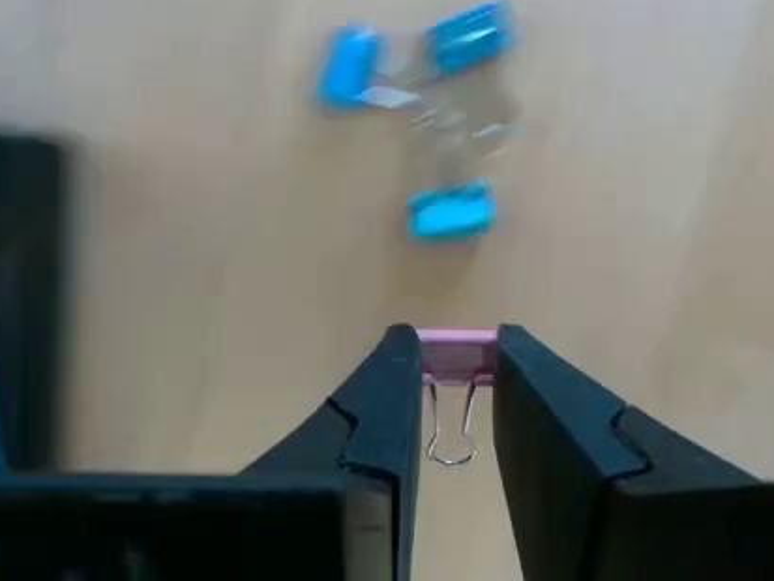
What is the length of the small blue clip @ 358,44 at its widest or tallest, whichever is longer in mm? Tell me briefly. Measured along its longest side, the small blue clip @ 358,44 is about 16 millimetres.
